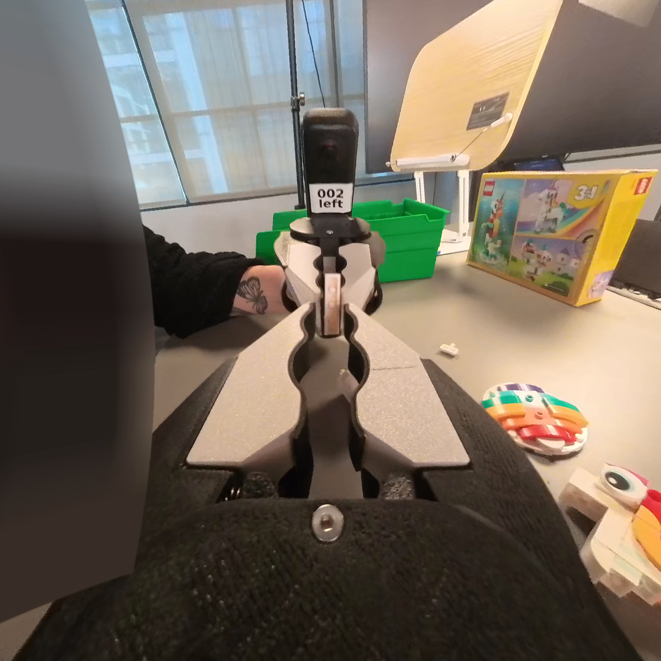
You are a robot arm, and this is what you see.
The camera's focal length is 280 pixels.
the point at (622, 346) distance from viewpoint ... 0.265m
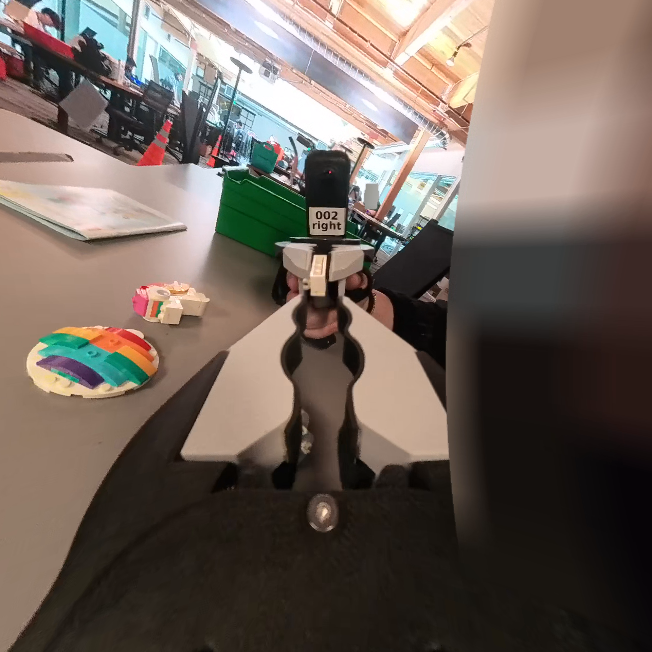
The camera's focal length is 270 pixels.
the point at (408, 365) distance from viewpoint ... 0.089m
